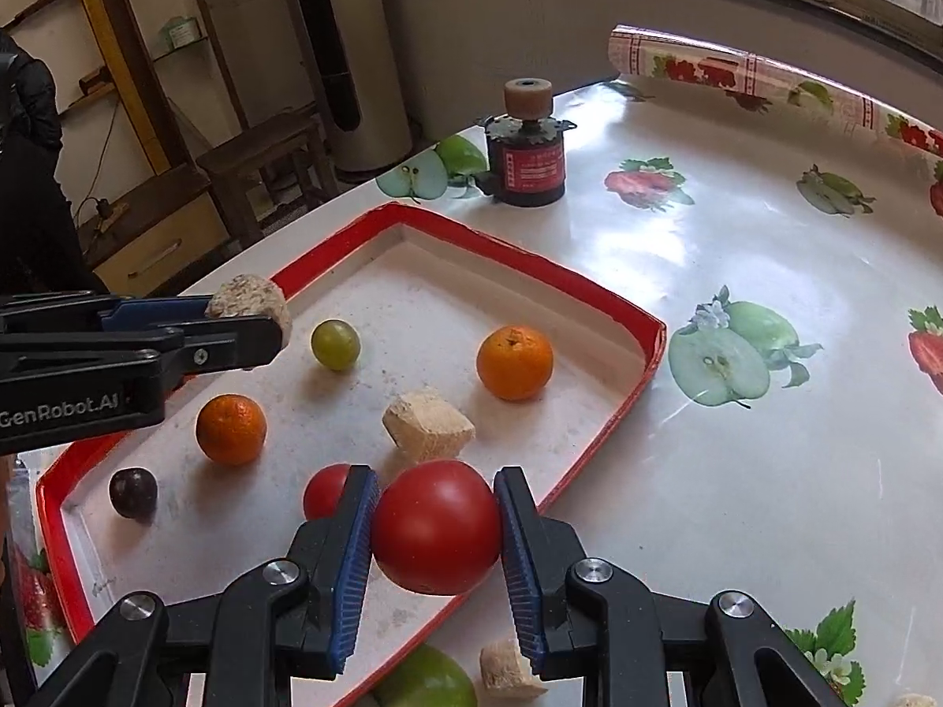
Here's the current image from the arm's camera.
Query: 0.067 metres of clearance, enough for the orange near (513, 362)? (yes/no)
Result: Yes.
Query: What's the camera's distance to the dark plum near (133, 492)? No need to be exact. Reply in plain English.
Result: From the viewpoint of this photo, the dark plum near (133, 492) is 20 centimetres away.
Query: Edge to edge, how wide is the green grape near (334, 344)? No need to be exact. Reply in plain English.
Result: The width across the green grape near (334, 344) works out to 3 centimetres.
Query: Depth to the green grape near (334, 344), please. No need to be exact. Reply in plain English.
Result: From where the picture was taken, the green grape near (334, 344) is about 25 centimetres away.
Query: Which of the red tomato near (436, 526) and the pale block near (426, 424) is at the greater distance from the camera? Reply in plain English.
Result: Of the red tomato near (436, 526) and the pale block near (426, 424), the more distant from the viewpoint is the pale block.
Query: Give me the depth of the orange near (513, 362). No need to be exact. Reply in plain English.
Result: Relative to the camera, the orange near (513, 362) sits at a depth of 21 centimetres.
